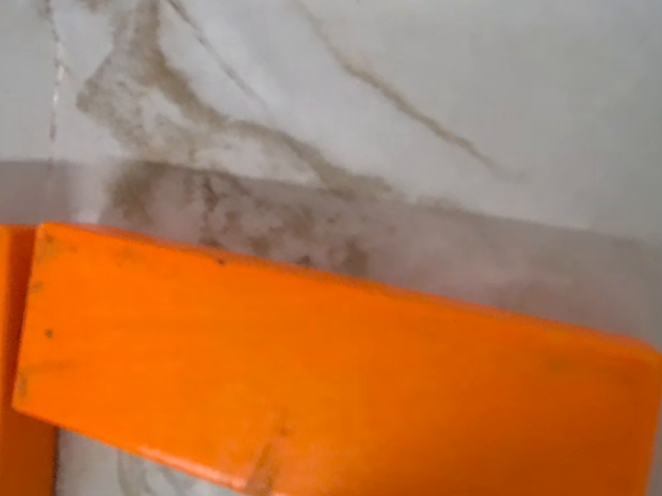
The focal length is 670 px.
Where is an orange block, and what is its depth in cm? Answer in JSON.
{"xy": [424, 421], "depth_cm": 8.1}
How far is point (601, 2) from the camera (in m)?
0.089
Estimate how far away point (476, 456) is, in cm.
7.8
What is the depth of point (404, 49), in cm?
9.9
